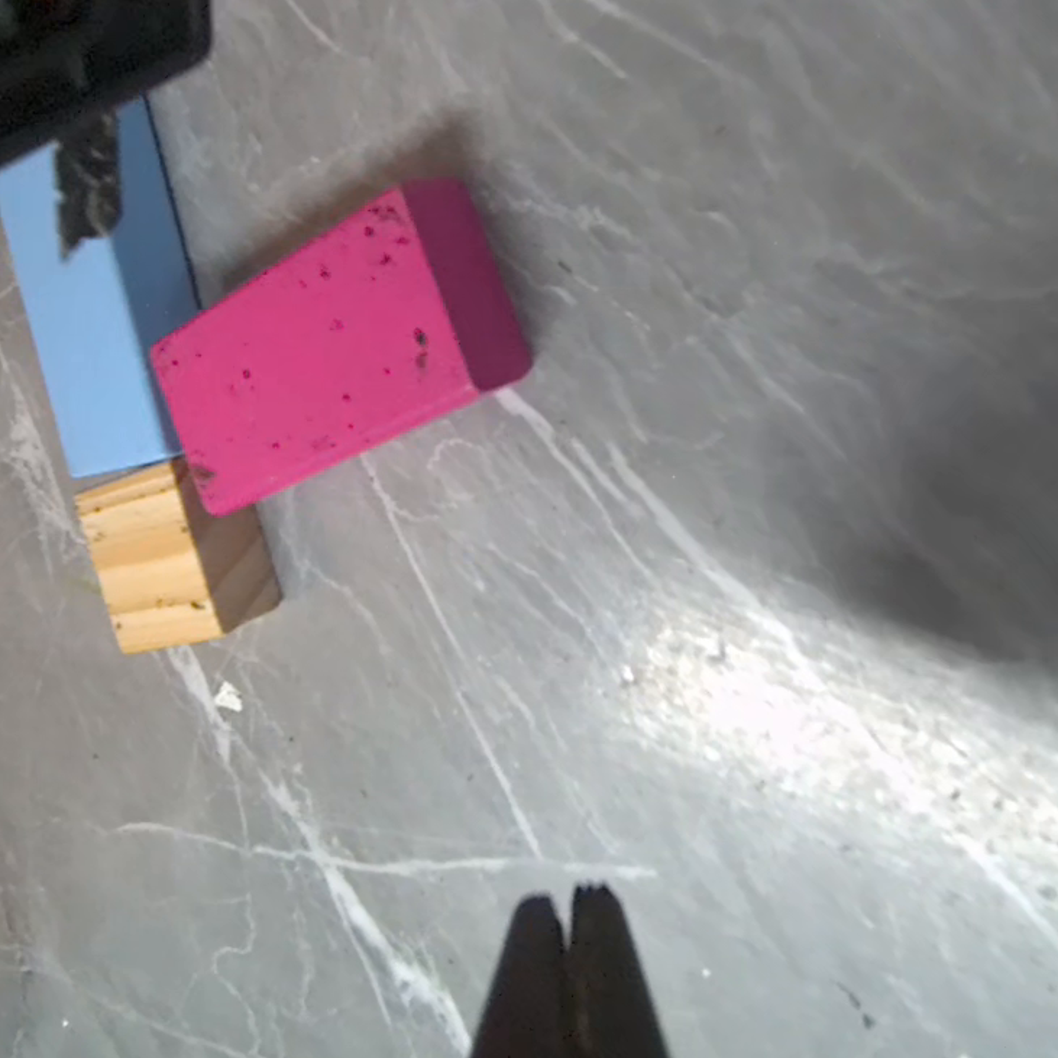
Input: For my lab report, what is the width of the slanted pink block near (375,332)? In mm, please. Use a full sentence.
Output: A grasp on the slanted pink block near (375,332) requires a jaw opening of about 28 mm.
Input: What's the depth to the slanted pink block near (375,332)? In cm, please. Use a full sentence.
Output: The camera is separated from the slanted pink block near (375,332) by 13.4 cm.
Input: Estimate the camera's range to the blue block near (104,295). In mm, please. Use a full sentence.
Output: The distance between the lens and the blue block near (104,295) is 163 mm.
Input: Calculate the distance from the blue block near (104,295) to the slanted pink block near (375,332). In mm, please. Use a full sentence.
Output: The 3D distance between the blue block near (104,295) and the slanted pink block near (375,332) comes to 59 mm.
